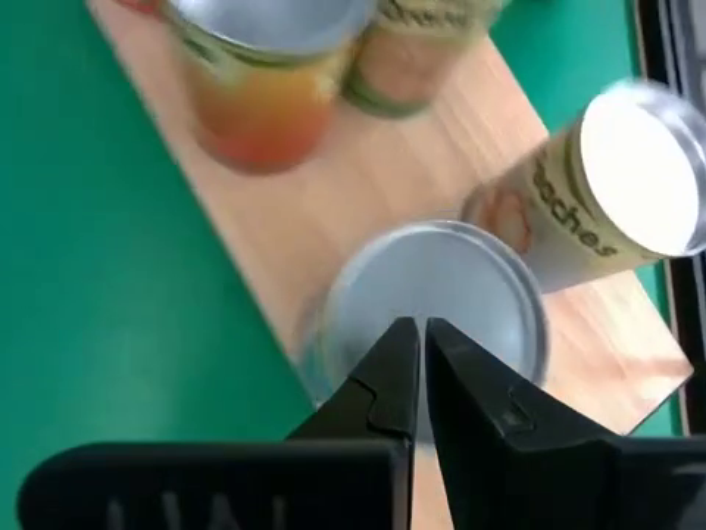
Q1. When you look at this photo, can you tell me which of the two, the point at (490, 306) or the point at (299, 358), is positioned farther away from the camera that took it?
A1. That's the point at (299, 358).

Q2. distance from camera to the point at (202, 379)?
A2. Approximately 25.2 cm.

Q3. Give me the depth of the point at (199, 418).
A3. Approximately 24.7 cm.

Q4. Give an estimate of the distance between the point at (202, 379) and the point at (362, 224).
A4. 11.4 cm or so.

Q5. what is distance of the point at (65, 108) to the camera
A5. Estimated at 26.4 cm.

